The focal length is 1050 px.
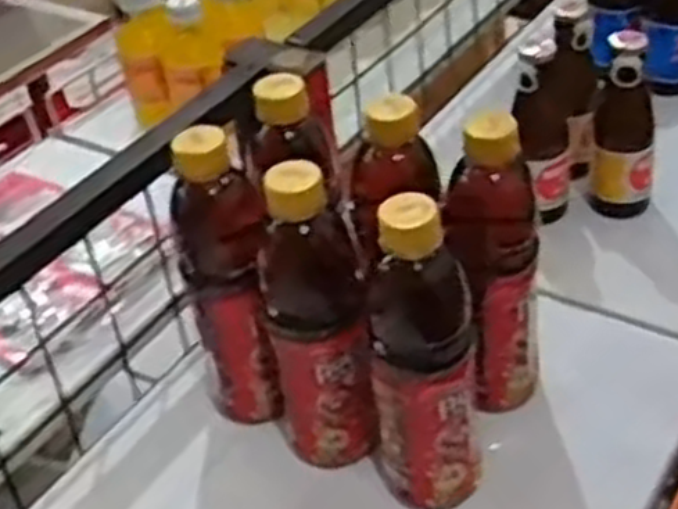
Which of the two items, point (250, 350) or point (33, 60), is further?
point (33, 60)

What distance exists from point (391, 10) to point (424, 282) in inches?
15.46

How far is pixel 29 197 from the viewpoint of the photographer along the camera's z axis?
873 mm

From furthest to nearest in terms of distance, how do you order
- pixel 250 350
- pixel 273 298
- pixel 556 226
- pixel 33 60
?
pixel 33 60
pixel 556 226
pixel 250 350
pixel 273 298

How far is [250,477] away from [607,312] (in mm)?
256

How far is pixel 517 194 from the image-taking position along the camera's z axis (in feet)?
1.848

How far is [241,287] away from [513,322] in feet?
0.517

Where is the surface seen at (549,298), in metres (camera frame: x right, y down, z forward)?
(0.145, 0.031, 0.722)

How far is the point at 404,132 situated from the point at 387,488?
20.3 cm

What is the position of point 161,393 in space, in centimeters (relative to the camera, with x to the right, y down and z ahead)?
(-11.5, 9.0, 70.4)

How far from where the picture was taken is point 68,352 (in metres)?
0.698

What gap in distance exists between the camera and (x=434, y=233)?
494 mm

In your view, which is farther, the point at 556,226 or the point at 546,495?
the point at 556,226

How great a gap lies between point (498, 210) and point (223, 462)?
0.744 ft

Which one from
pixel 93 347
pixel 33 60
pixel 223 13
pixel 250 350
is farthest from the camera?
pixel 33 60

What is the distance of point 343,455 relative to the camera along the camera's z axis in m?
0.610

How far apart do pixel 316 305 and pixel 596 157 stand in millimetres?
294

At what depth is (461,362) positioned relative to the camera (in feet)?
1.748

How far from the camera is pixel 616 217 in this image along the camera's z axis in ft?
2.504

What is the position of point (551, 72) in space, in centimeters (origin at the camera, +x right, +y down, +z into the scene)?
(16.0, -13.7, 78.1)

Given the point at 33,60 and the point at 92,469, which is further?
the point at 33,60

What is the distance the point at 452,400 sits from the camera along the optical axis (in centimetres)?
54.8

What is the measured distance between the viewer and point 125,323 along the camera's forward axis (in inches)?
27.67
